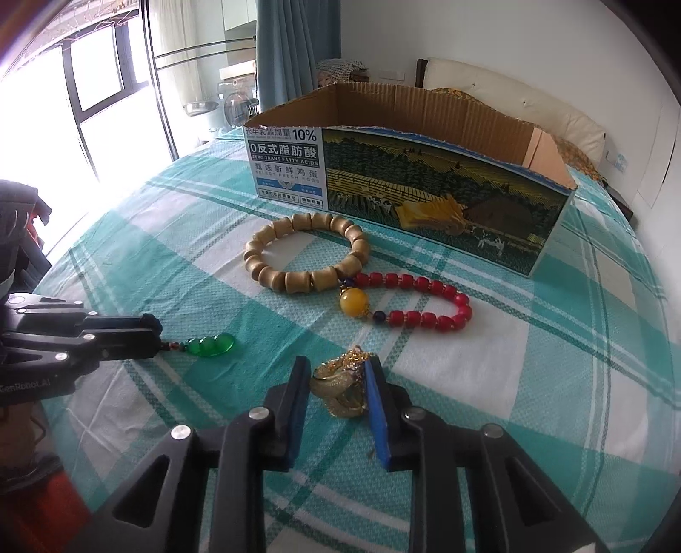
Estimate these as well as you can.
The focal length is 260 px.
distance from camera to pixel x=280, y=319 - 6.2 inches
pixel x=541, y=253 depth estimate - 6.1 inches
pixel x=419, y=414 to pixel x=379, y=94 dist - 14.5 inches
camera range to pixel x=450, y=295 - 6.4 inches
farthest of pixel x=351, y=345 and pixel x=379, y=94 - pixel x=379, y=94
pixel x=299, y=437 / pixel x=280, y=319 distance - 3.5 inches
